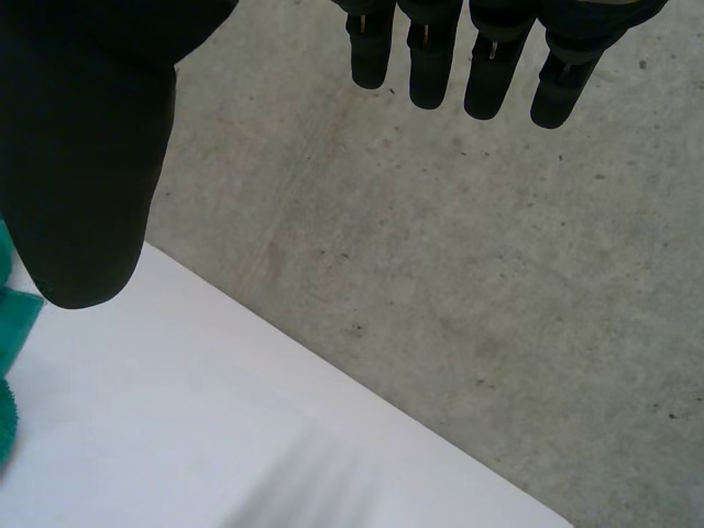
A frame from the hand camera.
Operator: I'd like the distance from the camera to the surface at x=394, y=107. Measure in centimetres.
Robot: 66.3 centimetres.
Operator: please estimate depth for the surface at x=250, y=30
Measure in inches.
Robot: 28.4 inches.
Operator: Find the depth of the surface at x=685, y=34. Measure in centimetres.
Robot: 55.4 centimetres.
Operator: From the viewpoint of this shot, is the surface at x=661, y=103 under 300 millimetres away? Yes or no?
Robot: No.
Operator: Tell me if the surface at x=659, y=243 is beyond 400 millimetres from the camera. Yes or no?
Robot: Yes.
